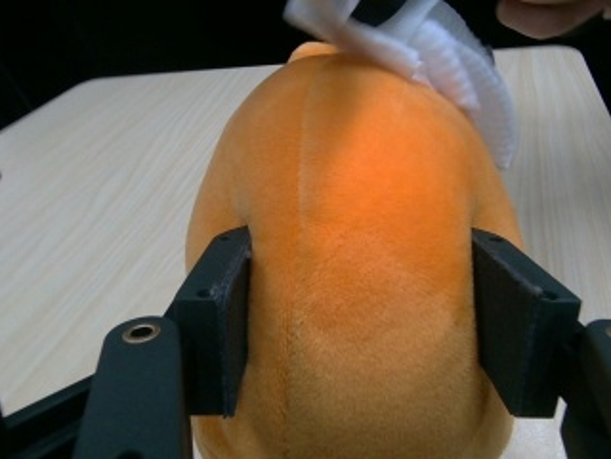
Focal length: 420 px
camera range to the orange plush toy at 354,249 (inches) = 3.1
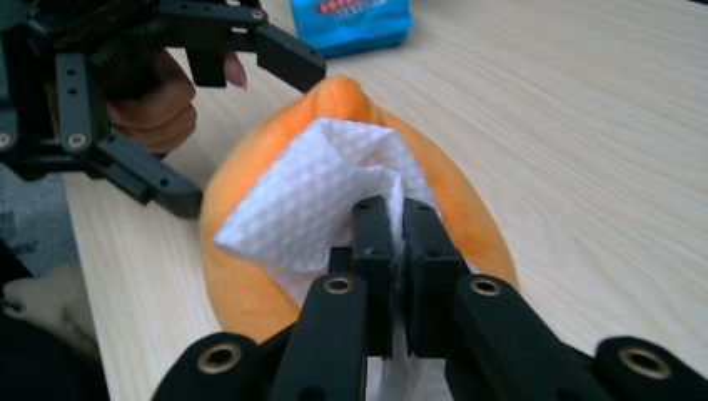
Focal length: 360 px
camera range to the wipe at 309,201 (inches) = 3.6
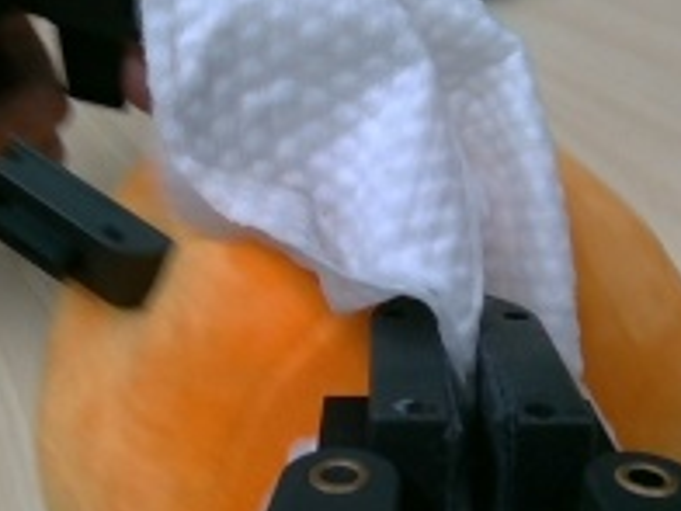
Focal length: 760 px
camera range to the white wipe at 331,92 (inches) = 3.9
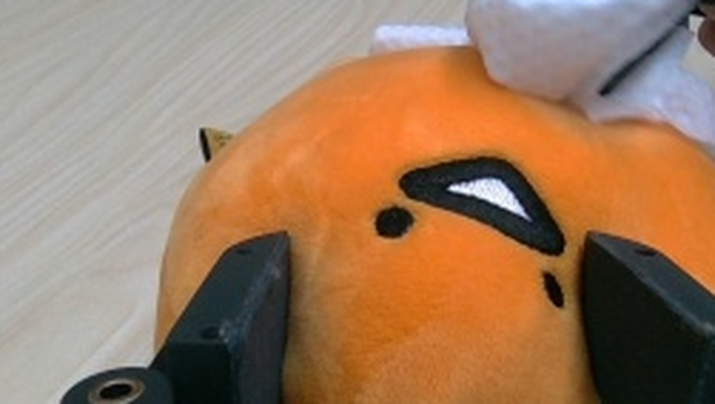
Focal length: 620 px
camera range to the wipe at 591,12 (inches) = 4.6
